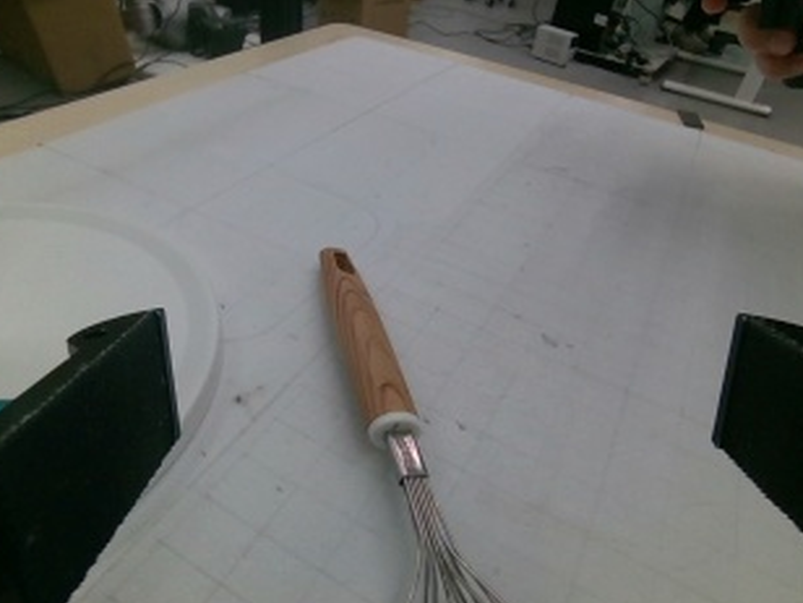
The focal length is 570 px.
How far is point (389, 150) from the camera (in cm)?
42.2
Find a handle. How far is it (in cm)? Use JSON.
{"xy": [363, 335], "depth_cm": 23.3}
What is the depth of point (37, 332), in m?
0.226
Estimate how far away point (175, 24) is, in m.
2.305
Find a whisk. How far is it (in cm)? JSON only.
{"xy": [452, 591], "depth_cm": 17.3}
